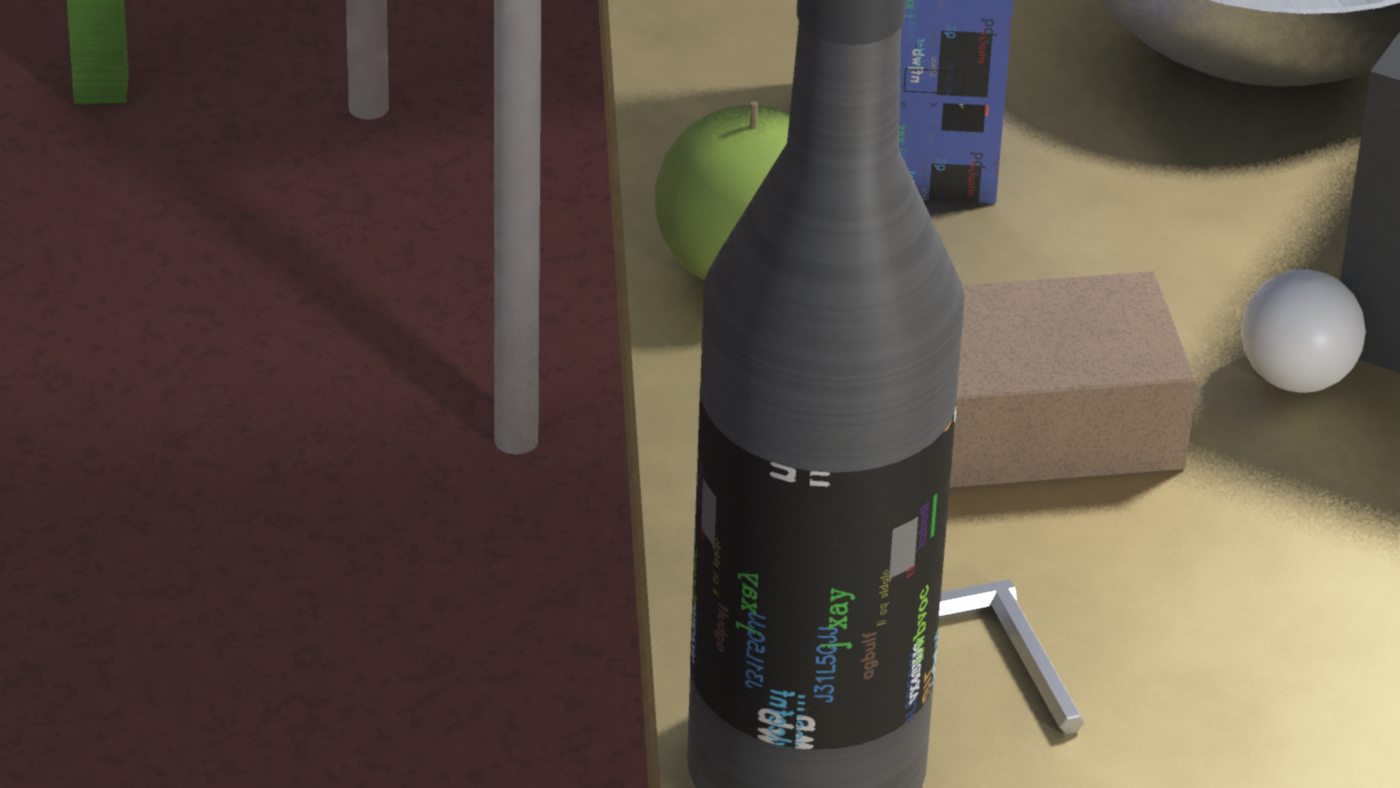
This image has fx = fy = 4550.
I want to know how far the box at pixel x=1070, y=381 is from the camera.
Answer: roughly 1.53 m
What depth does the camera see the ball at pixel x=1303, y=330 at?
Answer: roughly 1.56 m
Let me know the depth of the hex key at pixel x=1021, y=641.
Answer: roughly 1.48 m
